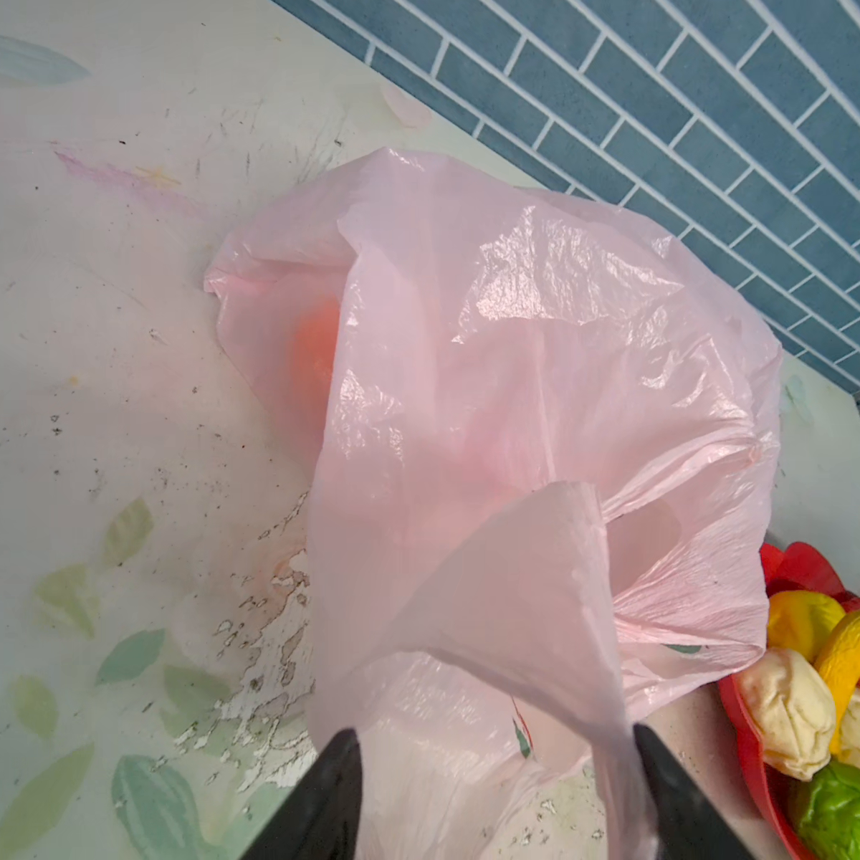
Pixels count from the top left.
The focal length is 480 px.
Question: Give the two-axis move, ignoring depth, that centers the gripper on the green textured ball.
[A] 24.3 centimeters to the left, 25.0 centimeters up
[B] 24.3 centimeters to the right, 25.0 centimeters down
[C] 24.3 centimeters to the left, 25.0 centimeters down
[D] 24.3 centimeters to the right, 25.0 centimeters up
Answer: [B] 24.3 centimeters to the right, 25.0 centimeters down

Question: How much should the claw move across and up or down to aim at the plastic bag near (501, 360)?
[A] 0.8 centimeters to the right, 2.9 centimeters down
[B] 0.8 centimeters to the right, 2.9 centimeters up
Answer: [B] 0.8 centimeters to the right, 2.9 centimeters up

Question: how far in front of the tool tip is the red dish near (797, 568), along the approach
[A] 28.3 centimeters
[B] 12.9 centimeters
Answer: [A] 28.3 centimeters

